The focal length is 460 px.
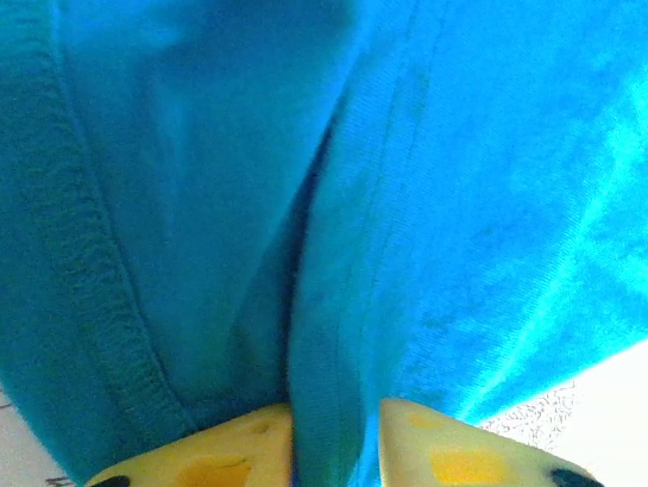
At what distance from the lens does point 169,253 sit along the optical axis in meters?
0.08

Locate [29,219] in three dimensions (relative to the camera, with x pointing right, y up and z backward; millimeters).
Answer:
(-41, 3, -65)

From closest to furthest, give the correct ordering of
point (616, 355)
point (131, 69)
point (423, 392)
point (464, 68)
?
point (131, 69)
point (464, 68)
point (423, 392)
point (616, 355)

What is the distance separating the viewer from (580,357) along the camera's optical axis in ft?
0.44

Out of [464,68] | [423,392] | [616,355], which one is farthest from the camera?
[616,355]

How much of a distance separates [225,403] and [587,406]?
12.8cm

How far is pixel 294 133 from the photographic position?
0.246ft

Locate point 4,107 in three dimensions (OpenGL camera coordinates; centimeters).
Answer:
(-4.1, 1.8, -6.0)

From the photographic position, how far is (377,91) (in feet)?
0.26

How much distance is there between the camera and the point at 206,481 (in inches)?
2.80

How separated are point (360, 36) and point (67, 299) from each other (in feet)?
0.20

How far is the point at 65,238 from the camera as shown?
0.07m

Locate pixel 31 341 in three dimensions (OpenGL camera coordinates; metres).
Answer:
(-0.044, -0.015, -0.069)

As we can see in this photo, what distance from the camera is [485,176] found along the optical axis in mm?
100

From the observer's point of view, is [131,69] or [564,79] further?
[564,79]

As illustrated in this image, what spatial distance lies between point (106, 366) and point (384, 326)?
5.3 cm

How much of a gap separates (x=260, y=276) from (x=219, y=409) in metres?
0.03

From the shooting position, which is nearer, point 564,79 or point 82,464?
point 82,464

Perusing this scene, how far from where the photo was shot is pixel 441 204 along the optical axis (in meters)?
0.10

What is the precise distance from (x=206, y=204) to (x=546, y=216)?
8.0 cm

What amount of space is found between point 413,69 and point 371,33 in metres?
0.01

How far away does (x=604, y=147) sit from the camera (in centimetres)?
11.2

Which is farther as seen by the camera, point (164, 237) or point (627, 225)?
point (627, 225)
